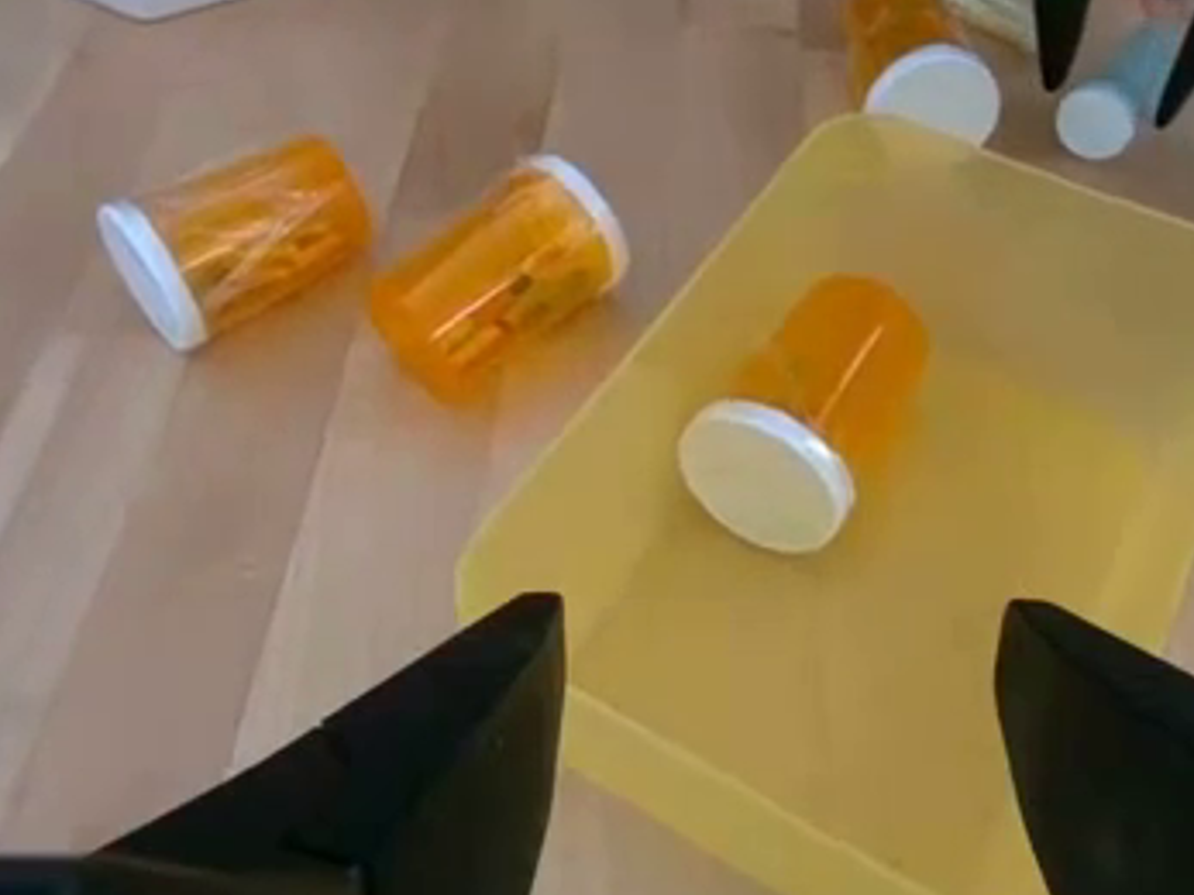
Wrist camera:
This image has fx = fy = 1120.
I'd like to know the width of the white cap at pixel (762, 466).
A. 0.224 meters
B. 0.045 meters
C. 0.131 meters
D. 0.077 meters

B

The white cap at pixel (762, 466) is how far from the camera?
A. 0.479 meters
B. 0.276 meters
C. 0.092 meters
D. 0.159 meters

B

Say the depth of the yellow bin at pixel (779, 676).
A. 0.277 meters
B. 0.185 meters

A

